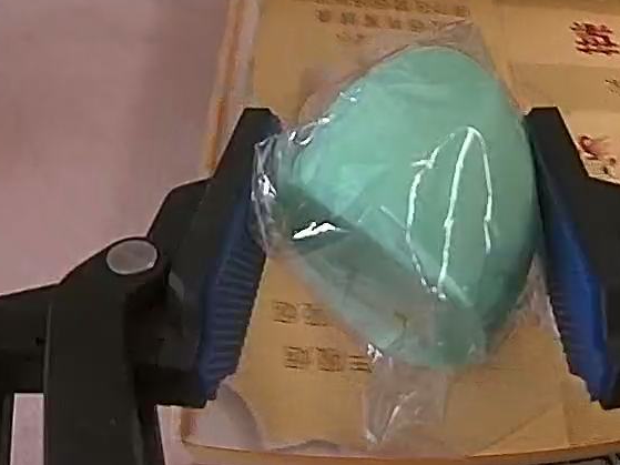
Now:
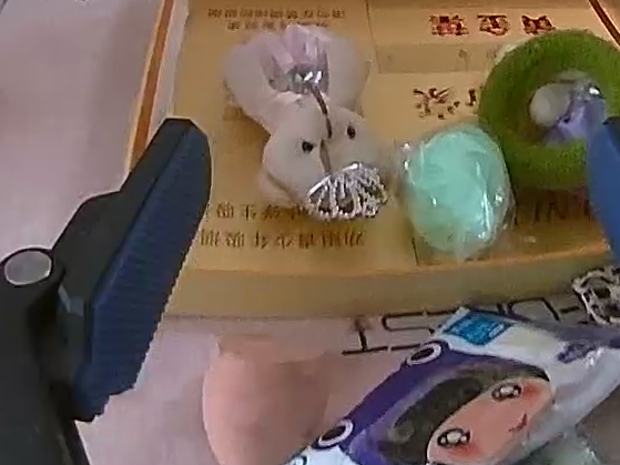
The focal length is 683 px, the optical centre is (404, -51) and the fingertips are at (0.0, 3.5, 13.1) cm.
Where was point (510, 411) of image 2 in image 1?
out of view
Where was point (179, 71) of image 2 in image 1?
[251, 74]
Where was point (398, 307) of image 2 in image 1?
[537, 457]
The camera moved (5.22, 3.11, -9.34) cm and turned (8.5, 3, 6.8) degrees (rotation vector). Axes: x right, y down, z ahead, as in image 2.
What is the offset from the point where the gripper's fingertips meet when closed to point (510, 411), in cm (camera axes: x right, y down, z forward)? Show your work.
In image 1: out of view, so can't triangulate
Depth ~ 15.2 cm
Right of the camera ~ 2.9 cm
Down from the camera ~ 12.4 cm
Offset = (right, down, depth) - fingertips = (2.9, 12.4, 15.2) - (0.0, 3.5, 13.1) = (2.9, 8.9, 2.1) cm
If I closed now, would that point be between the fingertips? no
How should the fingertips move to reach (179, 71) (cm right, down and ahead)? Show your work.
In image 1: (251, 74)
Lens distortion: significant, but it mostly cancels in the depth
Without the rotation = (251, 74) rotated by (-8.5, -3, -6.8) degrees = (229, 205)
Shift in y = 205 - 71 = 134 px
Pixels from centre = 205 - (-51) = 256 px
Depth = (focal length * move down - pixels from centre * move ahead) / shift = (683 * 3.11 - 256 * (-9.34)) / 134 = (2124.13 - (-2391.04)) / 134 = 4515.17 / 134 = 33.7 cm
Right of the camera ~ -11.7 cm
Down from the camera ~ 6.3 cm
Offset = (right, down, depth) - fingertips = (-11.7, 6.3, 33.7) - (0.0, 3.5, 13.1) = (-11.7, 2.8, 20.6) cm
If I closed now, would that point be between the fingertips? no
